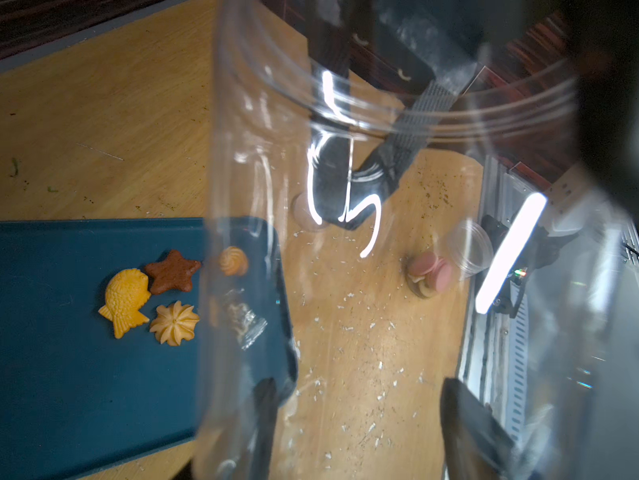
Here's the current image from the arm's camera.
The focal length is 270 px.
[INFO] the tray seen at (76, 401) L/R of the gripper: Left
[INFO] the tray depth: 23.6 cm
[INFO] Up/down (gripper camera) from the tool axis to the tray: Down
